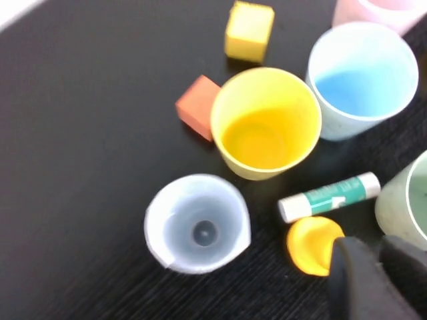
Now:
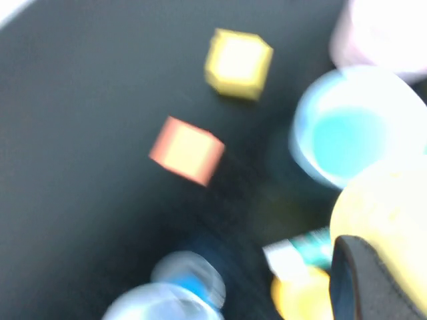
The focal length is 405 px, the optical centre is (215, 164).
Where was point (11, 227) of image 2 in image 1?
[43, 178]
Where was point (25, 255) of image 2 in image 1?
[54, 203]
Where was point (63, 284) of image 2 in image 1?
[87, 229]
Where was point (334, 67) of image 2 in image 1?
hidden
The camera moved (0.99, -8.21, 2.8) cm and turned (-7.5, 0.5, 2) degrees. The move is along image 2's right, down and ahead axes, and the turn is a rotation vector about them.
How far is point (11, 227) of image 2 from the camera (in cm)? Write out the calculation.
Same point in image 1: (43, 178)
Lens distortion: small
Corrected for the turn = (43, 178) rotated by (7.5, -0.5, -2) degrees = (38, 131)
Parallax in y = 131 - 227 = -96 px
Pixels from centre = 131 - 164 = -33 px
Depth = (focal length * move down - pixels from centre * move ahead) / parallax = (405 * (-8.21) - (-33) * 2.8) / (-96) = (-3325.05 - (-92.4)) / (-96) = -3232.65 / (-96) = 33.7 cm
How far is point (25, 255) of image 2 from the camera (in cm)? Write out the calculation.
Same point in image 1: (54, 203)
Lens distortion: small
Corrected for the turn = (54, 203) rotated by (7.5, -0.5, -2) degrees = (51, 156)
Parallax in y = 156 - 255 = -99 px
Pixels from centre = 156 - 164 = -8 px
Depth = (focal length * move down - pixels from centre * move ahead) / parallax = (405 * (-8.21) - (-8) * 2.8) / (-99) = (-3325.05 - (-22.4)) / (-99) = -3302.65 / (-99) = 33.4 cm
